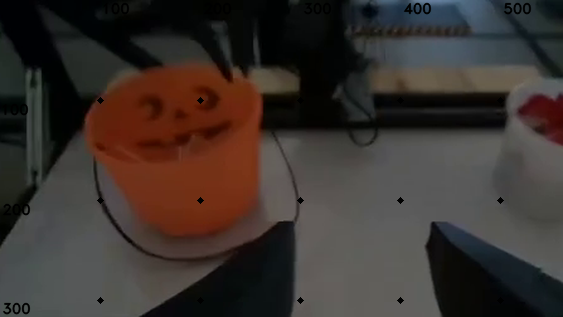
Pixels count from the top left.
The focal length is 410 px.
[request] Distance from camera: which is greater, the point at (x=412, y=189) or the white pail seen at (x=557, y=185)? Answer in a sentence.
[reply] It would be the point at (x=412, y=189).
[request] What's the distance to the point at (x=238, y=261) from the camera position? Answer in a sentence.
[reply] That's 8.1 cm.
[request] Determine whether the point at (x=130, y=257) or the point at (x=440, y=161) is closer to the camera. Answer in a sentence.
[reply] The closer one is the point at (x=130, y=257).
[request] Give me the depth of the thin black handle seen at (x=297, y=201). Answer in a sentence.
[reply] It's about 49.5 cm away.
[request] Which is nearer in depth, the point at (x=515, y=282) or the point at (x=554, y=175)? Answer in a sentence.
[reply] I'd say the point at (x=515, y=282).
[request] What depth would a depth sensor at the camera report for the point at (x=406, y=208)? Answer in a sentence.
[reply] I'd estimate 47.4 cm.
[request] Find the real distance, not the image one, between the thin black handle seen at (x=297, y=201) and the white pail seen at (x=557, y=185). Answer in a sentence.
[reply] The distance is about 28.9 cm.
